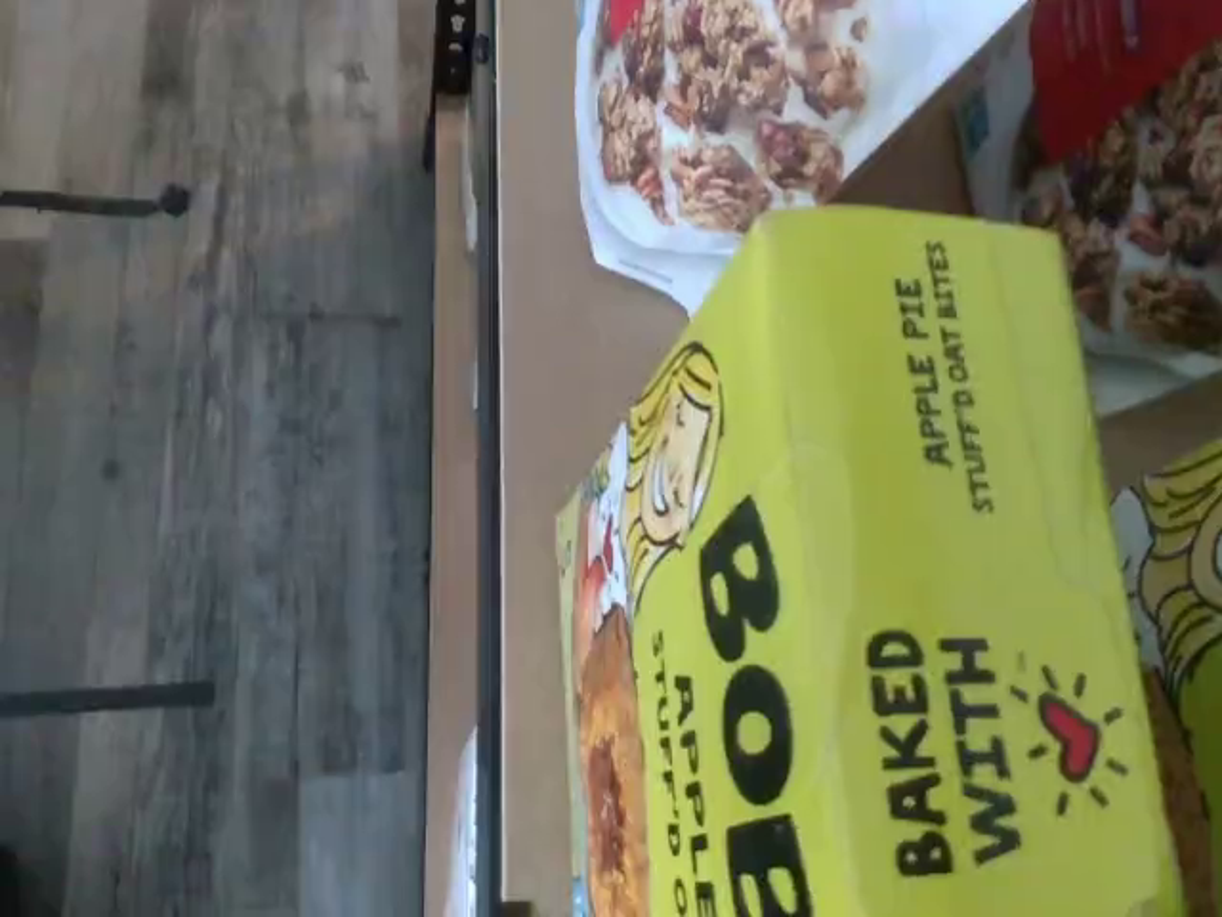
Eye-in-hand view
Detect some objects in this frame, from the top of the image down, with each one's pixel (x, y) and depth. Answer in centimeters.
white granola bag: [697, 119], 27.0 cm
white granola bag: [1137, 216], 29.2 cm
yellow snack box: [846, 631], 14.4 cm

